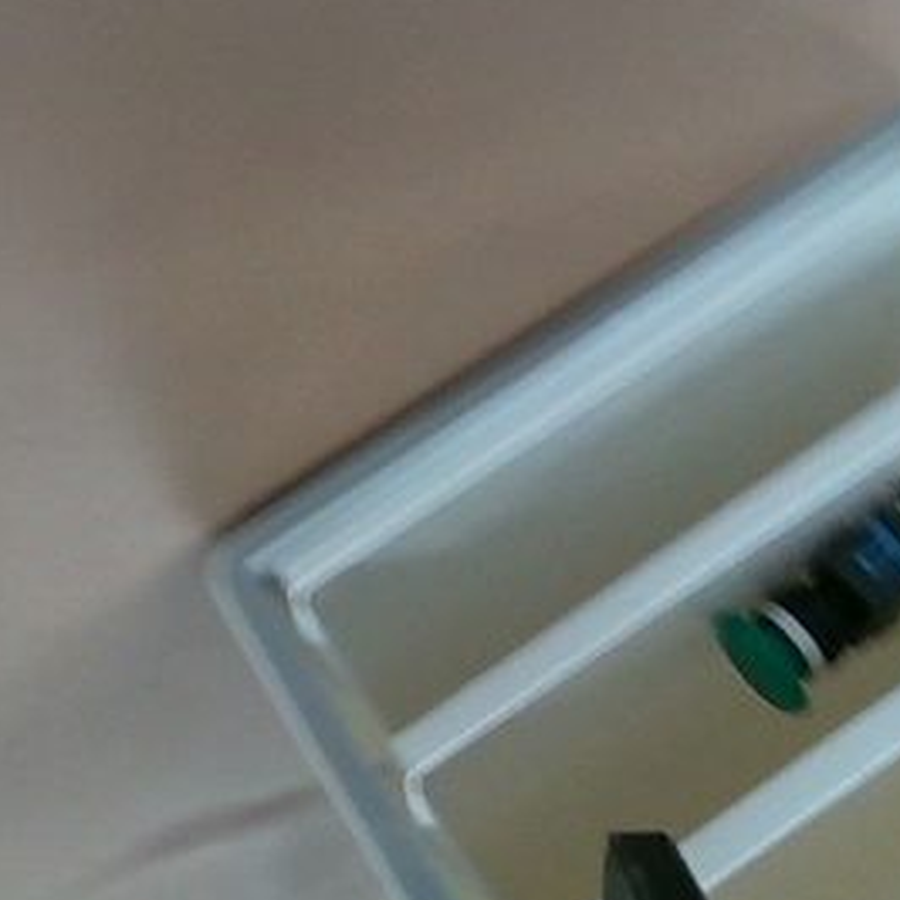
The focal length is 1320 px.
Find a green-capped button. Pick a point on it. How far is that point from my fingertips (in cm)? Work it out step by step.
Where the fingertips would meet: at (225, 869), depth ≈ 16.4 cm
Green-capped button: at (813, 617), depth ≈ 40.4 cm
Forward = object depth − fingertip depth = 40.4 − 16.4 = 24.0 cm
Right of the fingertips ≈ 16.7 cm
Down from the fingertips ≈ 1.3 cm
Total distance = √(forward² + right² + down²) = √(24.0² + 16.7² + 1.3²) = 29.3 cm
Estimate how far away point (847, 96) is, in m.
0.410
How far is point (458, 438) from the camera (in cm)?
40.8
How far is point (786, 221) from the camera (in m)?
0.415
